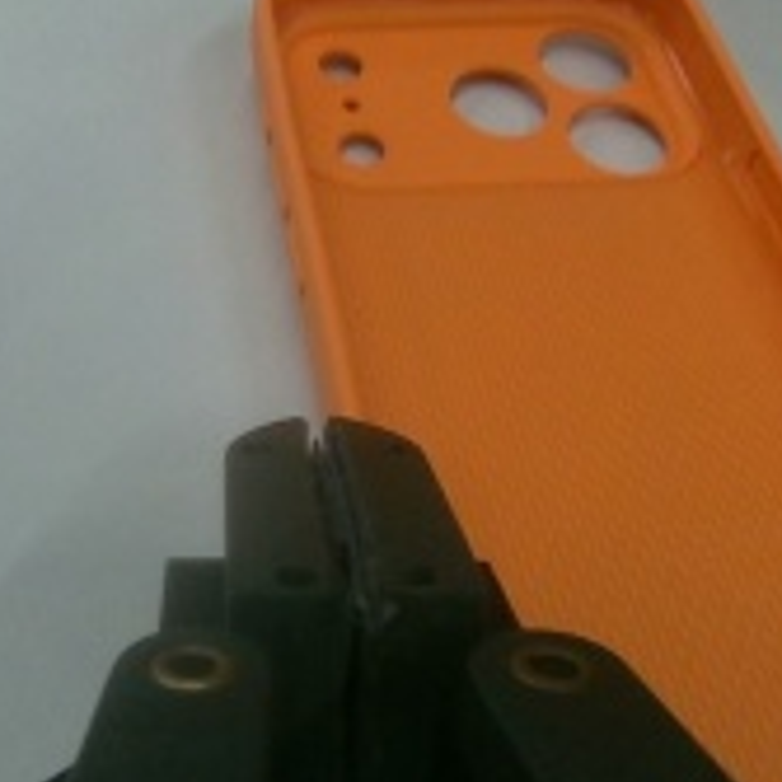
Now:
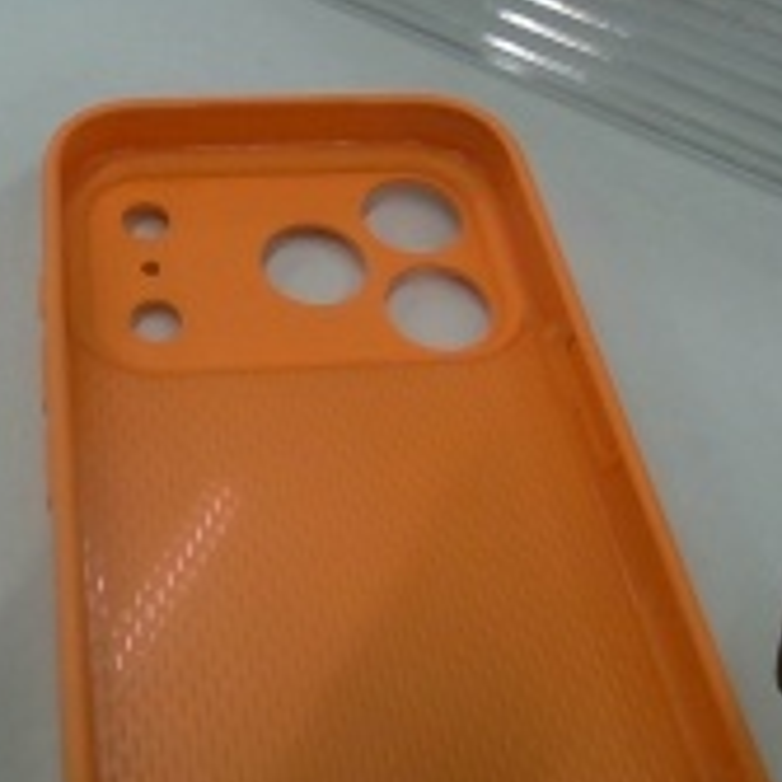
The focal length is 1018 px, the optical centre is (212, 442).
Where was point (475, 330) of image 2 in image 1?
[652, 157]
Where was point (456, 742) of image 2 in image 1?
[681, 487]
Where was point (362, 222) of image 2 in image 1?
[540, 66]
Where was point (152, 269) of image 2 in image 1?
[351, 106]
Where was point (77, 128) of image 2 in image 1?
out of view
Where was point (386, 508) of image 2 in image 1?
[593, 300]
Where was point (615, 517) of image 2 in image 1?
out of view
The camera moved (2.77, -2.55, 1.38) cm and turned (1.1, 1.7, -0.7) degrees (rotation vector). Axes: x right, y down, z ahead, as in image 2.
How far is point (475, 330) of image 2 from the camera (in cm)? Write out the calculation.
Match in image 1: (652, 157)
Lens distortion: small
Without the rotation = (652, 157) rotated by (-1.1, -1.7, 0.7) degrees = (618, 186)
Disparity in y = 186 − 330 = -144 px
Pixels from centre = 186 − 442 = -256 px
Depth = (focal length × move down − pixels from centre × move ahead) / disparity = (1018 × (-2.55) − (-256) × 1.38) / (-144) = (-2595.9 − (-353.28)) / (-144) = -2242.62 / (-144) = 15.6 cm
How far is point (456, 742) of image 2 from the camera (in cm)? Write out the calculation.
Match in image 1: (681, 487)
Lens distortion: small
Without the rotation = (681, 487) rotated by (-1.1, -1.7, 0.7) degrees = (645, 511)
Disparity in y = 511 − 742 = -231 px
Pixels from centre = 511 − 442 = 69 px
Depth = (focal length × move down − pixels from centre × move ahead) / disparity = (1018 × (-2.55) − 69 × 1.38) / (-231) = (-2595.9 − 95.22) / (-231) = -2691.12 / (-231) = 11.6 cm
